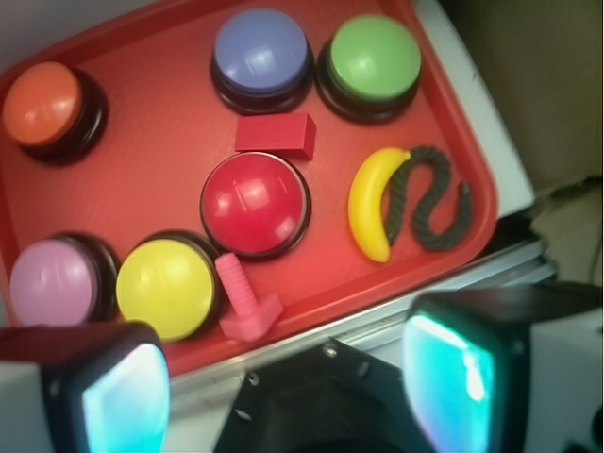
Operator: Tell me how far into the scene the banana at [369, 200] sits, measured from the camera. Roughly is fine.
Robot: 23 centimeters
Operator: How far away does pixel [172, 52] sit from the point where this was shot? Roughly is fine.
Robot: 26 centimeters
Operator: Find the depth of pixel [159, 41]. Roughly is fine.
Robot: 26 centimeters
Operator: So how far away from us is pixel [225, 52] in this picture? Roughly is fine.
Robot: 23 centimeters
